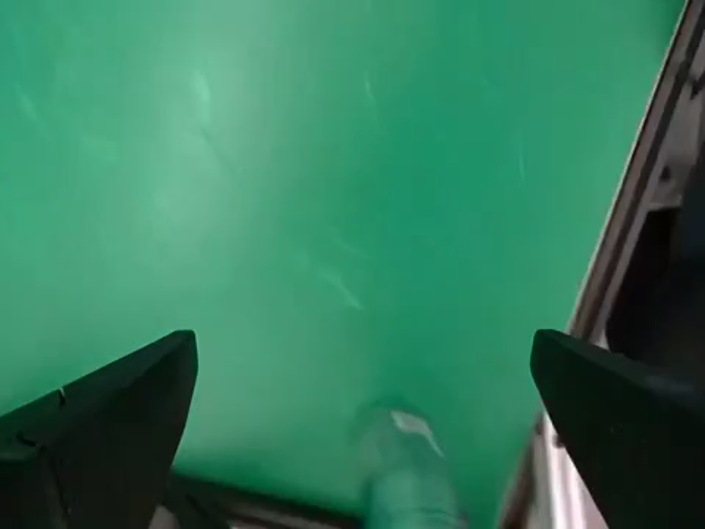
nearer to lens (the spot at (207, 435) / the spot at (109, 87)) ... spot at (109, 87)
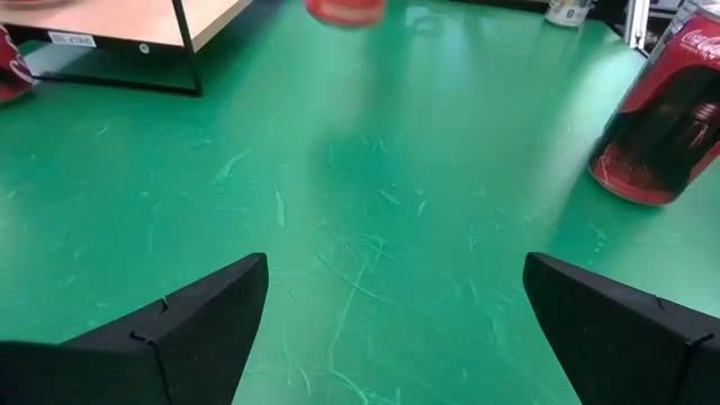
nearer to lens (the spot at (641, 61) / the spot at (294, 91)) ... spot at (294, 91)
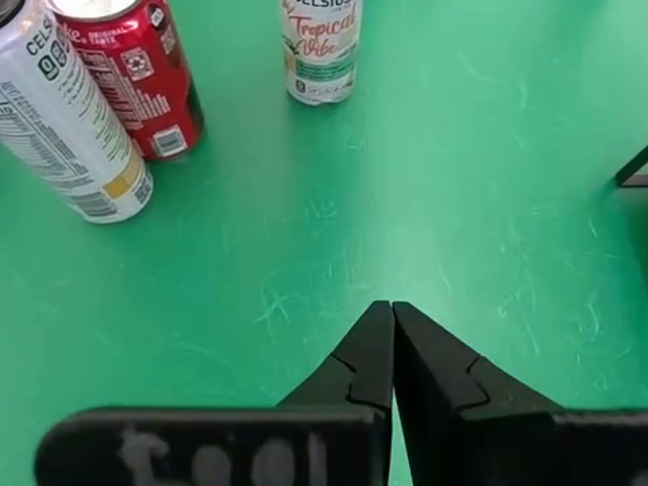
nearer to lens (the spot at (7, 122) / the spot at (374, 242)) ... spot at (7, 122)
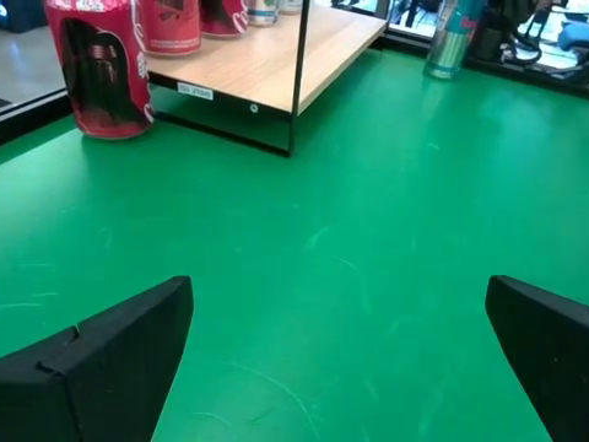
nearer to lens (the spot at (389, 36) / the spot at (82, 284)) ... spot at (82, 284)
